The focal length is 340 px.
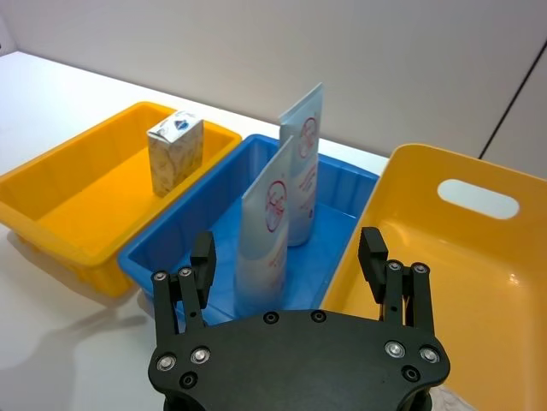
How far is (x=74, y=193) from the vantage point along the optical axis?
428 mm

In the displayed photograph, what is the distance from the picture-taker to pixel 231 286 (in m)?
0.35

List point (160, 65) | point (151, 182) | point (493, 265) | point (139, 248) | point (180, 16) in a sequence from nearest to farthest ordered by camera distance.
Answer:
point (139, 248) < point (493, 265) < point (151, 182) < point (180, 16) < point (160, 65)

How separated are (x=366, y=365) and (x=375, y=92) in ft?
1.39

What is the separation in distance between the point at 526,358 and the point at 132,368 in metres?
0.35

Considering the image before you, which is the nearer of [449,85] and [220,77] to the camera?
[449,85]

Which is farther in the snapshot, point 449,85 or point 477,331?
point 449,85

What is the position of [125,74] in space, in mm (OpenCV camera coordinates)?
(-293, -252, 651)

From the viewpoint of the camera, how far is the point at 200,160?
1.442ft

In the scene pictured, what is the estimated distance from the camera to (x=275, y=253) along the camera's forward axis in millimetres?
253

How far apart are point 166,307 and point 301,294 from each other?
229 millimetres

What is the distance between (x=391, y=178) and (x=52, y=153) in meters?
0.39

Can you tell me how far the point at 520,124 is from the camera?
0.40 m

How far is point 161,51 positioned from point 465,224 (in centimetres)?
53.8

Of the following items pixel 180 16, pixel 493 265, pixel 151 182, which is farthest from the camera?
pixel 180 16

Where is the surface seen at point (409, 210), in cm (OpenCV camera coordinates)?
(15.3, 0.7, 38.0)

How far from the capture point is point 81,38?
0.64 m

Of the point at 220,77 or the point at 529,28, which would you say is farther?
the point at 220,77

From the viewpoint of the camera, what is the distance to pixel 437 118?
0.44 meters

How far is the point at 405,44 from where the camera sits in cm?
39.9

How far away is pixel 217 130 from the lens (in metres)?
0.44

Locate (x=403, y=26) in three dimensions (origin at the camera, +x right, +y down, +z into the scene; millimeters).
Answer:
(150, -206, 388)

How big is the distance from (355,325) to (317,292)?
0.788ft
